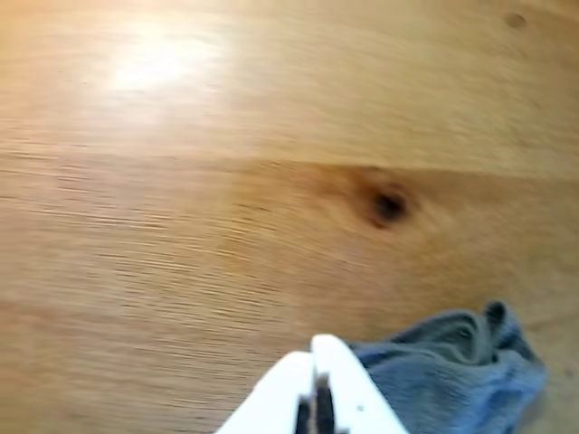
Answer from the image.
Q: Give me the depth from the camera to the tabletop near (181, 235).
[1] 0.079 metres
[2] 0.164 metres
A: 2
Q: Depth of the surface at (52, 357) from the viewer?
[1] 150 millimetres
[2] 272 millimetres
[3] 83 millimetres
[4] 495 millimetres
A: 1
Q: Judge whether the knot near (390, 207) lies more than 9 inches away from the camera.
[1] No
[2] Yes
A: 1
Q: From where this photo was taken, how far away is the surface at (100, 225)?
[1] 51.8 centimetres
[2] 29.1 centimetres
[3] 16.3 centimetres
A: 3
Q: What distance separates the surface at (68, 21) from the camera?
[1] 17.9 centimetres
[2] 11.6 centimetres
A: 1
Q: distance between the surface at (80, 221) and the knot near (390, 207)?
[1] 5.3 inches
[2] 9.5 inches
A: 1
